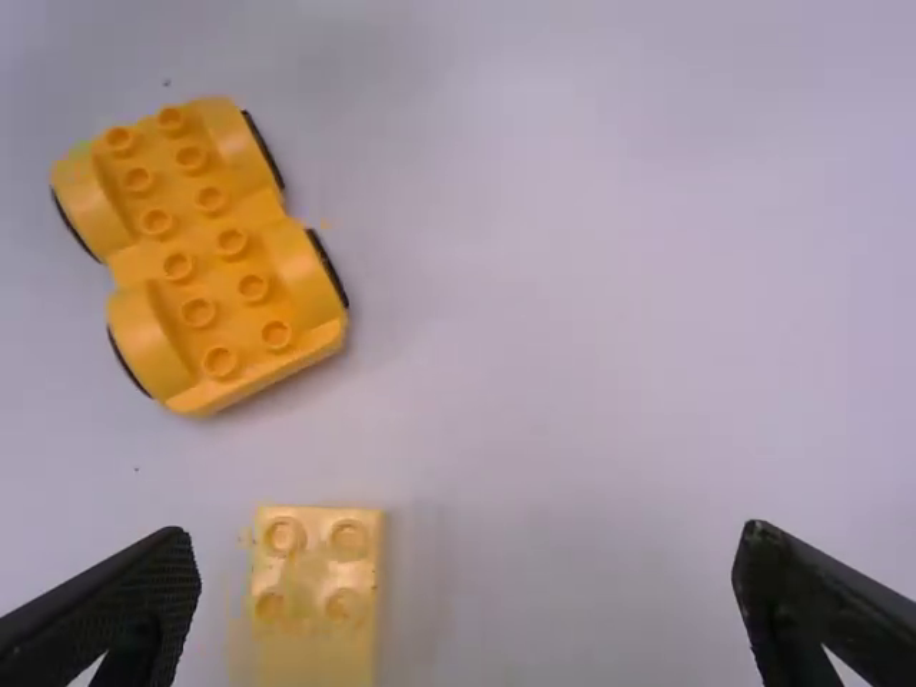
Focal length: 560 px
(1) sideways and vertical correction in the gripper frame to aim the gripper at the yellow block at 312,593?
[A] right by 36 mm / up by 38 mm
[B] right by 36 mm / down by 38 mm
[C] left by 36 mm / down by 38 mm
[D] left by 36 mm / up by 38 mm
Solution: [C]
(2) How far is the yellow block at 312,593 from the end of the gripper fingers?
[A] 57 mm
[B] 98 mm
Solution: [A]
